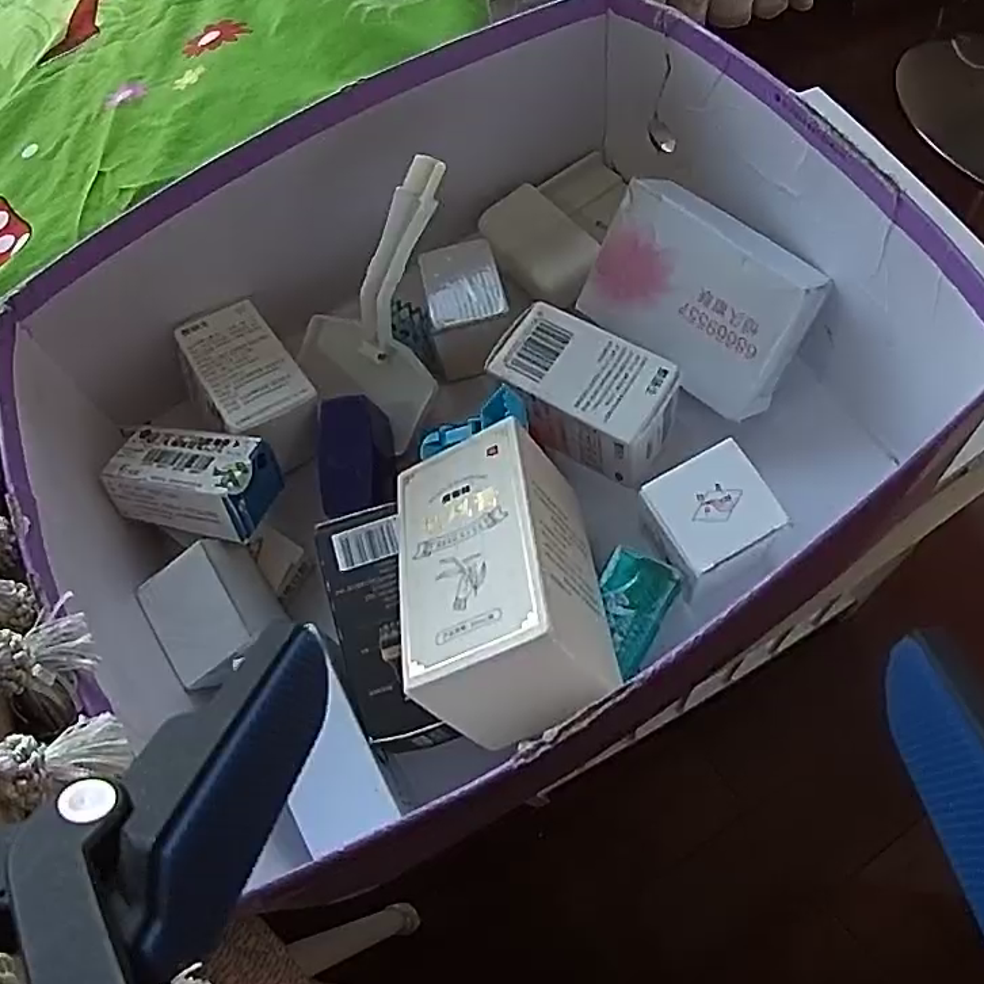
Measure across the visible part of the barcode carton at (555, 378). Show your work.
True span ≈ 7.5 cm
Opposite edges: (494, 349), (664, 430)
Apparent span = sqrt((664 - 494)^2 + (430 - 349)^2) = 188 px
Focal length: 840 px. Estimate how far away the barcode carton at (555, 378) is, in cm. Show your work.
Depth = focal length * true span / apparent span = 840 * 7.5 / 188 = 33.5 cm
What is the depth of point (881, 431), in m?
0.347
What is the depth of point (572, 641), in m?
0.236
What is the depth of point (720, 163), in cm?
36.1
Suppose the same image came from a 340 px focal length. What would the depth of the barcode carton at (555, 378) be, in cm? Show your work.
Depth = focal length * true span / apparent span = 340 * 7.5 / 188 = 13.6 cm
